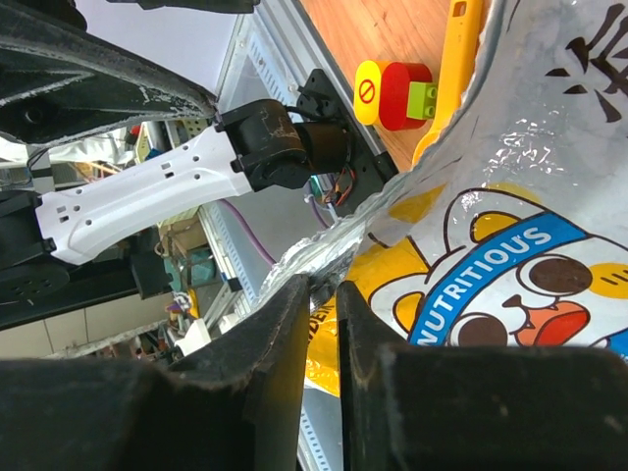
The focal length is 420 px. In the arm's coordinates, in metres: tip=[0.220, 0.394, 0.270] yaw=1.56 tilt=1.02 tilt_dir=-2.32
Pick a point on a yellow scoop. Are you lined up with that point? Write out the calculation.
Yellow scoop: pixel (466, 20)
Spot straight below the gripper: (392, 262)
Offset right in the image ≈ -0.107 m (as if seen from straight overhead; perspective puts the point's pixel right of the landing spot)
Offset up in the image ≈ 0.131 m
Image right, in the arm's axes = (cos(yaw), sin(yaw)) = (cos(1.56), sin(1.56)) = (0.011, 1.000)
Image up, in the arm's axes = (-sin(yaw), cos(yaw)) = (-1.000, 0.011)
Move = offset right × image right + offset up × image up = -0.107 × (0.011, 1.000) + 0.131 × (-1.000, 0.011) = (-0.132, -0.106) m
Target = tip + move = (0.220, 0.394) + (-0.132, -0.106) = (0.088, 0.288) m
Distance to move = √((-0.132)² + (-0.106)²) = 0.169 m
Lined up (within 0.02 m)? 0.169 ≥ 0.02, so no
